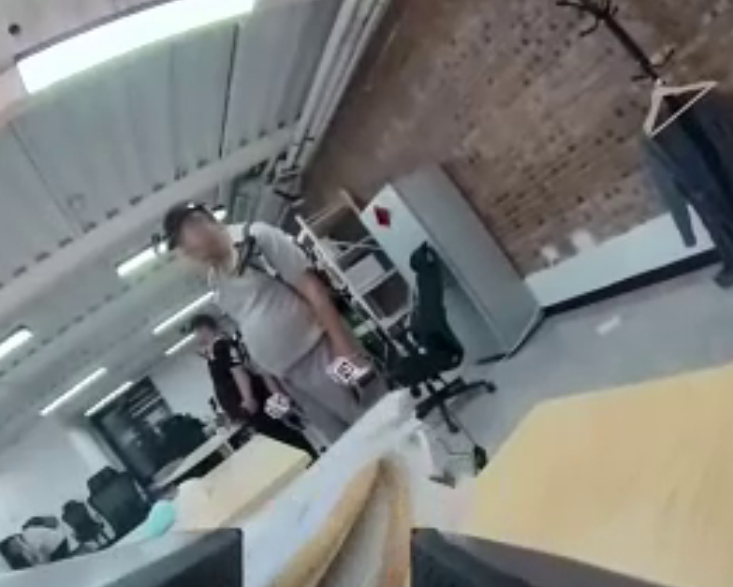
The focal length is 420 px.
A string stretched from point [4, 330] to point [369, 240] would measure 12 feet.
The vector from point [549, 490] to point [49, 293] has a length of 14 feet.
The distance from the camera to point [369, 240] is 14 feet.
The distance from the camera to point [4, 330] is 10 feet.
